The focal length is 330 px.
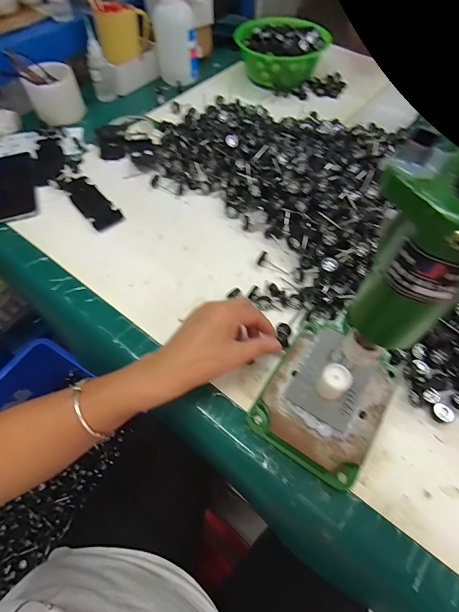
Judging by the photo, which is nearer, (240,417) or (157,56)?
(240,417)

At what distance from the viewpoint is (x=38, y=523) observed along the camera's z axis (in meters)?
0.835

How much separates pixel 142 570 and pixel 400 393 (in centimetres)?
35.7

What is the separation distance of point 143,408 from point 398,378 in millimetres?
277

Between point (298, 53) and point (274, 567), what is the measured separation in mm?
897

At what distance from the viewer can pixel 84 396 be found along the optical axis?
30.9 cm

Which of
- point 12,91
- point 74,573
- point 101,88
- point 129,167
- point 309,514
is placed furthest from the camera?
point 12,91

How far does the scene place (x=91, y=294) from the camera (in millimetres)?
435

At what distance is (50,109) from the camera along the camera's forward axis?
24.06 inches

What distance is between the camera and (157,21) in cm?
65.1

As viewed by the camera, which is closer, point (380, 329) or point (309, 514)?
point (380, 329)

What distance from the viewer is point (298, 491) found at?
320 mm

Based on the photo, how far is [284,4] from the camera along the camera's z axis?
42.58 inches

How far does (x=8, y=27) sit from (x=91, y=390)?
2.437 ft

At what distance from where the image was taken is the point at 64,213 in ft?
1.680

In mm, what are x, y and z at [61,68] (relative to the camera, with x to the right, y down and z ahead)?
(-304, -429, 603)

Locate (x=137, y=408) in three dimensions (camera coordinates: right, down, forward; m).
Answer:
(-0.085, 0.095, 0.310)

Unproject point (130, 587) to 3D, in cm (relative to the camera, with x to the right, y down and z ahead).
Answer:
(-10.6, 30.2, 35.7)

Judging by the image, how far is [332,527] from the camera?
0.306m

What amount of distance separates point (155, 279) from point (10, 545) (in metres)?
0.856

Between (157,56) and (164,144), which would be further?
(157,56)

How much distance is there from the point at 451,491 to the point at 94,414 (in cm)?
34.5

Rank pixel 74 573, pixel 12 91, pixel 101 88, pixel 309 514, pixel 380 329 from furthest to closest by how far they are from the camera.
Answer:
pixel 12 91, pixel 101 88, pixel 74 573, pixel 309 514, pixel 380 329
